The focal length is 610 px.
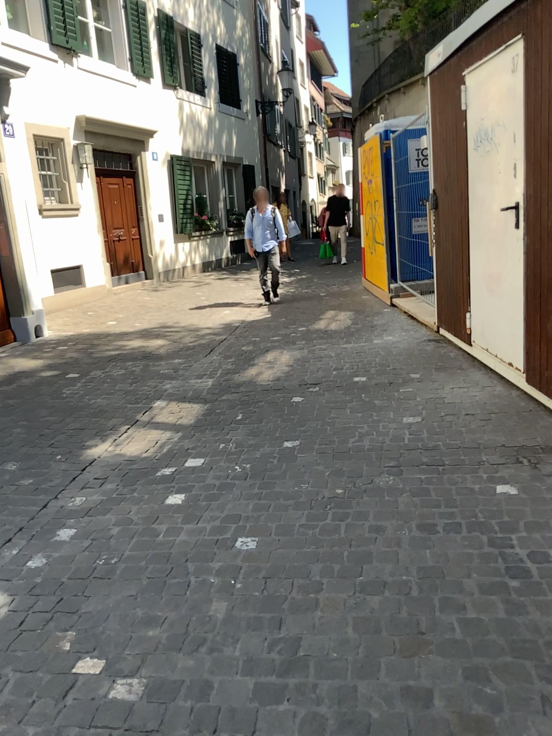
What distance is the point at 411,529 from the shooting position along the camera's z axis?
101 inches

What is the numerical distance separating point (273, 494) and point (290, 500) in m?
0.11

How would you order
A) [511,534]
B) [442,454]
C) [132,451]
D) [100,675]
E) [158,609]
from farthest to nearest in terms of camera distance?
1. [132,451]
2. [442,454]
3. [511,534]
4. [158,609]
5. [100,675]

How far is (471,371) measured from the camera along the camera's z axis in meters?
4.71

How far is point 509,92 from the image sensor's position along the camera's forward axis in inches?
145

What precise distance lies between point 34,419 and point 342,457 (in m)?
2.44

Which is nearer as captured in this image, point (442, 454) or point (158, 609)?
point (158, 609)

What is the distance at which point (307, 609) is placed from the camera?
2.12 meters

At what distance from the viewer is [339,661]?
187 centimetres

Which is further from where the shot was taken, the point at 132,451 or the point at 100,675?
the point at 132,451

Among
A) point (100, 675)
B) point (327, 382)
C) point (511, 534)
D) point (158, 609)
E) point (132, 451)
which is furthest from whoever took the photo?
point (327, 382)

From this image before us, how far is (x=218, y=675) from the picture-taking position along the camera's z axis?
186cm

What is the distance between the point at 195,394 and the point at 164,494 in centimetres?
178

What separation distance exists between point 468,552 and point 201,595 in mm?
1040

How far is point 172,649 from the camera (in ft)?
6.54

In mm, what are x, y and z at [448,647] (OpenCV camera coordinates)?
(531, 871, 1878)

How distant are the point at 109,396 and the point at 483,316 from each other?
9.75 feet

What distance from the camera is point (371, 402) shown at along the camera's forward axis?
420 cm

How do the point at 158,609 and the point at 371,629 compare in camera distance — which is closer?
the point at 371,629

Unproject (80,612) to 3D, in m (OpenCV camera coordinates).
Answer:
(-0.72, 0.91, 2.23)

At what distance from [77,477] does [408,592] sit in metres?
2.06

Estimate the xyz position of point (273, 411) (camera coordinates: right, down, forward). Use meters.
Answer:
(-0.03, 0.32, 4.23)

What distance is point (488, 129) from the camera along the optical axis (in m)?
4.04
